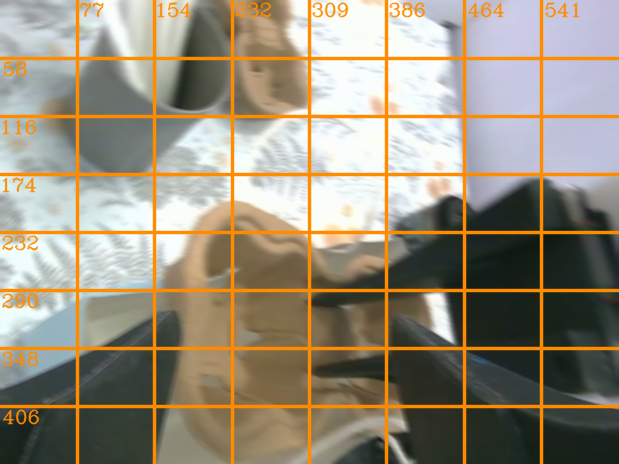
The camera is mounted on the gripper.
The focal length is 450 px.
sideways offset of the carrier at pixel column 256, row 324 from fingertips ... left by 15 millimetres
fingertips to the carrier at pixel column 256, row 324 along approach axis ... 50 millimetres
